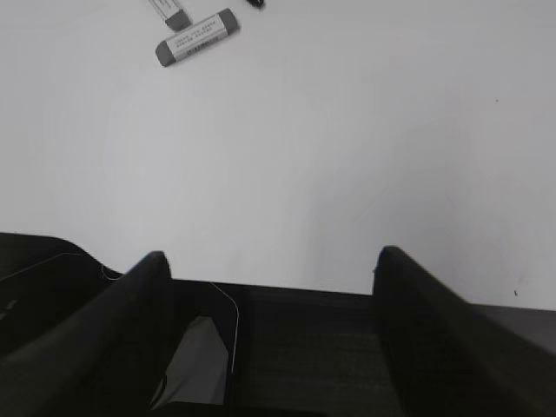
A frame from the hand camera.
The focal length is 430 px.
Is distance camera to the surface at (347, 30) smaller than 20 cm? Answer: Nope
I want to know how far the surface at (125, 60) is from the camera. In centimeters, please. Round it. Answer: It's about 32 cm away.
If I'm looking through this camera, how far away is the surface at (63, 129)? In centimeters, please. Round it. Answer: Its depth is about 32 cm.
